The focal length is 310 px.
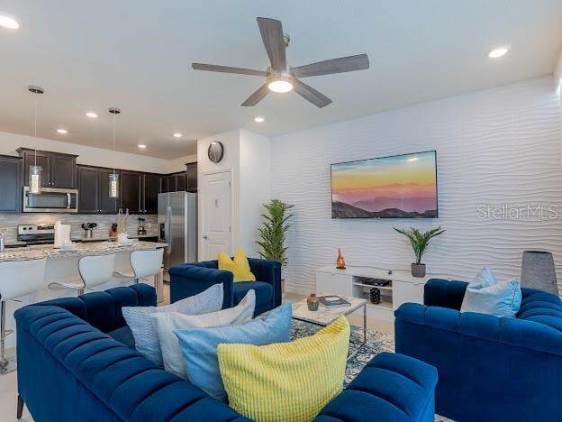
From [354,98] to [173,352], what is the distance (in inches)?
136

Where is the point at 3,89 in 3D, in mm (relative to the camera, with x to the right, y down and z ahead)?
(-3007, -1311, 3324)

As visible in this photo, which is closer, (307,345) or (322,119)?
(307,345)

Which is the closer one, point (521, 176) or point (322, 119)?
point (521, 176)

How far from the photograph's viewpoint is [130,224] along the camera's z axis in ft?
21.6

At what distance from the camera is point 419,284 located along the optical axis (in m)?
3.53

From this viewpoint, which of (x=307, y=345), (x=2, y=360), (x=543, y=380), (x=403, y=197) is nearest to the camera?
(x=307, y=345)

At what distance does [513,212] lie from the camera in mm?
3357

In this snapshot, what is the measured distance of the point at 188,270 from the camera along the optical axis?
10.7 feet

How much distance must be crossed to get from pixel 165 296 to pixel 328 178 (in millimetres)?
3163

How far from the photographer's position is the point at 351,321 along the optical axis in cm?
371

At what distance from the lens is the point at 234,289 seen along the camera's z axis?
329 cm

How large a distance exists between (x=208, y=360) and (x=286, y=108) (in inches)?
140

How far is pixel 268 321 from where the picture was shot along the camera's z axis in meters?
1.18

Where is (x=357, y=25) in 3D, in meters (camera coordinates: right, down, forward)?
(0.58, -1.40, 2.33)

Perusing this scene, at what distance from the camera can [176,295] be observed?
3.36 m

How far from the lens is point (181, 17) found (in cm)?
221

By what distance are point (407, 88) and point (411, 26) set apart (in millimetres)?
1219

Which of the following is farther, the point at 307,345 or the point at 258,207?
the point at 258,207

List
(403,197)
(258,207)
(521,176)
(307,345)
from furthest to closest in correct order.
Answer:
(258,207) → (403,197) → (521,176) → (307,345)

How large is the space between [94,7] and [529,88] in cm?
408

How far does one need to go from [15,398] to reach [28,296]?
122 centimetres

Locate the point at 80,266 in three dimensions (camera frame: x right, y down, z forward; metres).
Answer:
(-1.94, 0.54, 2.98)
